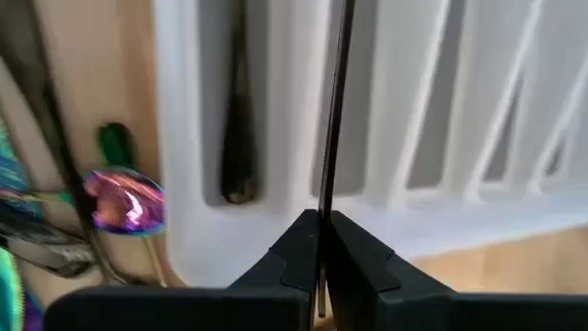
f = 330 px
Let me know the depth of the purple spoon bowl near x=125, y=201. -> 138 mm.
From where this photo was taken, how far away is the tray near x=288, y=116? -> 169 mm.
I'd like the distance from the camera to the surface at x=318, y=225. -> 90 mm.
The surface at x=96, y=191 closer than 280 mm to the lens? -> Yep.
